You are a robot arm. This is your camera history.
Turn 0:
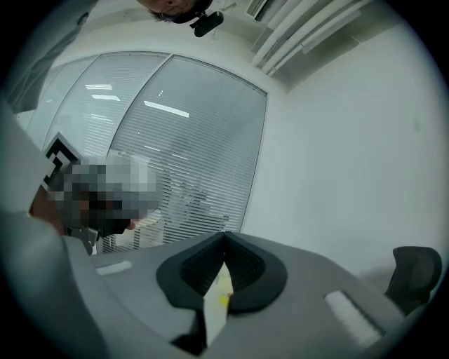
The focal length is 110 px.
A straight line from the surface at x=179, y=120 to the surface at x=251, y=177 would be 73.3 cm long.
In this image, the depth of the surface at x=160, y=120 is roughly 62.6 cm.
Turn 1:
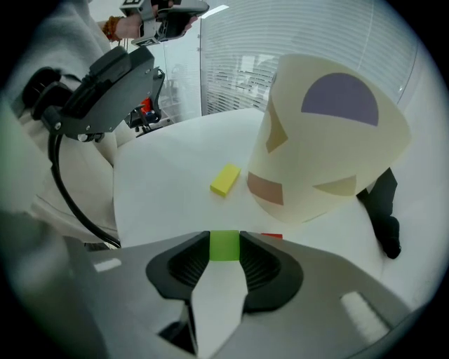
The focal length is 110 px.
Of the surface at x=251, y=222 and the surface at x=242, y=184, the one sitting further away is the surface at x=242, y=184.
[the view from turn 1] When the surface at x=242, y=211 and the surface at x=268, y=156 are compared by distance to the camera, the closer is the surface at x=268, y=156.
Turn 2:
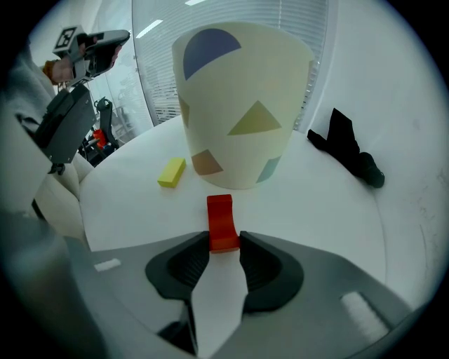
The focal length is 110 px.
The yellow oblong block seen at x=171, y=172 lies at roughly 16.9 cm from the camera.
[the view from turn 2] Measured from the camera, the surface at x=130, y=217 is 12.7 cm away.
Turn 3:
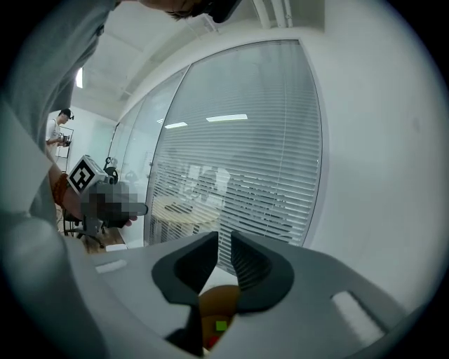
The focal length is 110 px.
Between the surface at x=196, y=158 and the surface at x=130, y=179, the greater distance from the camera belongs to the surface at x=130, y=179.
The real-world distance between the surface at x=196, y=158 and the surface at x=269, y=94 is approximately 57.9 cm.
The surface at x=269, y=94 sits 48.9 cm from the camera.
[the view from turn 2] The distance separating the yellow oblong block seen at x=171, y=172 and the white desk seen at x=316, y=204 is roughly 25.7 cm.
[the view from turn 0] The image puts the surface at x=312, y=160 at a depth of 62.1 cm.
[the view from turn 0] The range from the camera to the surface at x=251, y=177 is 91.0 cm.
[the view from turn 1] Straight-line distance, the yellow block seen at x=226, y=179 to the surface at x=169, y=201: 10.1 cm.
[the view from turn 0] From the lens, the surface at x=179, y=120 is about 67.8 cm away.
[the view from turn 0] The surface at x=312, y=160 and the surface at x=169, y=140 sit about 100.8 cm from each other.
